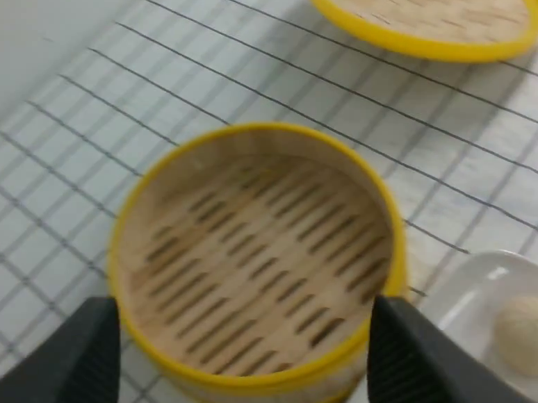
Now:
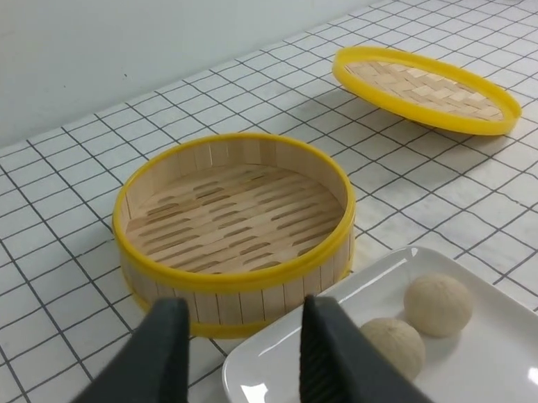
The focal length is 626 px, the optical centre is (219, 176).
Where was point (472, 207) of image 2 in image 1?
[525, 157]
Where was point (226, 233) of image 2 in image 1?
[245, 272]
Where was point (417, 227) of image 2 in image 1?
[469, 203]
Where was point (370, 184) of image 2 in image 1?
[394, 145]
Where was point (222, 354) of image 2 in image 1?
out of view
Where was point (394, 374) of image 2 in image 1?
on the gripper
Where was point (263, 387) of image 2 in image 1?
out of view
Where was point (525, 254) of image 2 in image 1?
out of view
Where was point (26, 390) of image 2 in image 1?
out of view
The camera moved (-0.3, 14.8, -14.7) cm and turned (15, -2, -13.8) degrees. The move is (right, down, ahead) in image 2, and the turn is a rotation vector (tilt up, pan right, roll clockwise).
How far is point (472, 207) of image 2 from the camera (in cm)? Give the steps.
In image 1: (525, 157)
Lens distortion: small
Corrected for the turn = (525, 157) rotated by (-15, 2, 13.8) degrees = (541, 405)
Parallax in y = 405 − 207 = 198 px
Pixels from centre = 405 − 176 = 229 px
Depth = (focal length × move down − pixels from centre × move ahead) ÷ parallax = (626 × 14.8 − 229 × (-14.7)) ÷ 198 = (9264.8 − (-3366.3)) ÷ 198 = 12631.1 ÷ 198 = 63.8 cm
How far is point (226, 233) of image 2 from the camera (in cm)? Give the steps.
In image 1: (245, 272)
Lens distortion: small
Corrected for the turn = (245, 272) rotated by (-15, 2, 13.8) degrees = (223, 456)
Parallax in y = 456 − 233 = 223 px
Pixels from centre = 456 − 176 = 280 px
Depth = (focal length × move down − pixels from centre × move ahead) ÷ parallax = (626 × 14.8 − 280 × (-14.7)) ÷ 223 = (9264.8 − (-4116)) ÷ 223 = 13380.8 ÷ 223 = 60.0 cm
